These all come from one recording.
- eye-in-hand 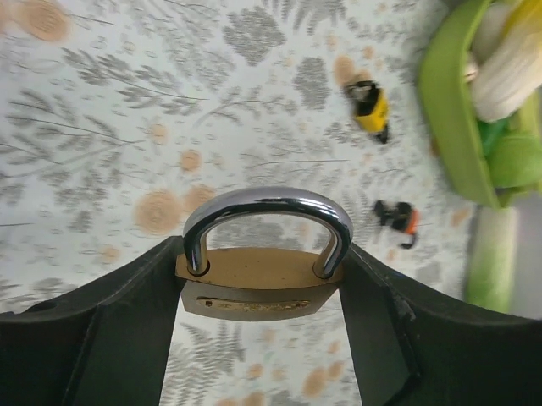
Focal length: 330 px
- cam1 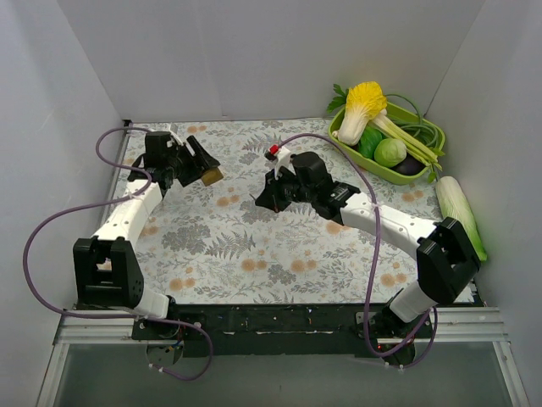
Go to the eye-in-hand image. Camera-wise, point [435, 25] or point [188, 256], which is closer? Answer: Point [188, 256].
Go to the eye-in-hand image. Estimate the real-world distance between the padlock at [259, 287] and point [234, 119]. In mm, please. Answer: About 228 mm, straight-line.
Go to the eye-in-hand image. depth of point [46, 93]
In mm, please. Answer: The camera is 230 mm from point [46, 93].
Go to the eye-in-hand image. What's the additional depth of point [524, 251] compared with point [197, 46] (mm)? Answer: It's 402 mm farther away.
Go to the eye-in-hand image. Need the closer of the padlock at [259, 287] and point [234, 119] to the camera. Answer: Going with the padlock at [259, 287].
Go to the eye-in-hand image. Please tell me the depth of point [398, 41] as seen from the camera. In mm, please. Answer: 477 mm, roughly.
